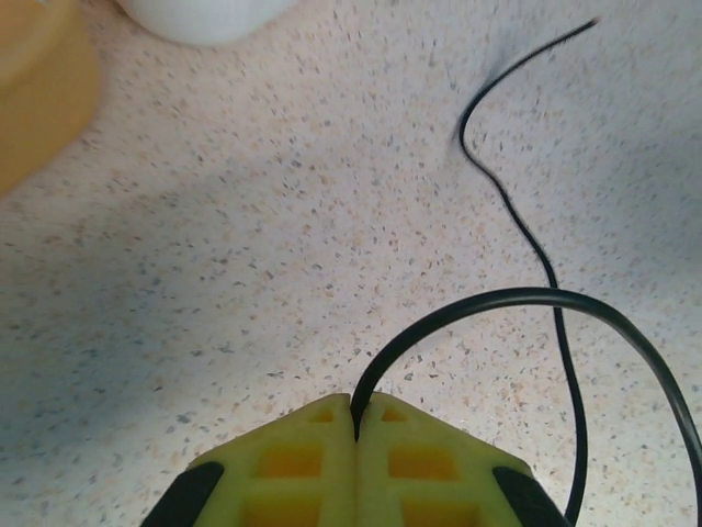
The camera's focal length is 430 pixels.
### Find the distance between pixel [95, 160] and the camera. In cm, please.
18.8 cm.

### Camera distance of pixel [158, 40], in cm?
20.7 cm.

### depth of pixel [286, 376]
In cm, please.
18.3 cm.

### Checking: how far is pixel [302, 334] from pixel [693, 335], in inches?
8.5 in.

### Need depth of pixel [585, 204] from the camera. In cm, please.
23.8 cm.

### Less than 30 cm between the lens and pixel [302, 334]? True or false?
True.

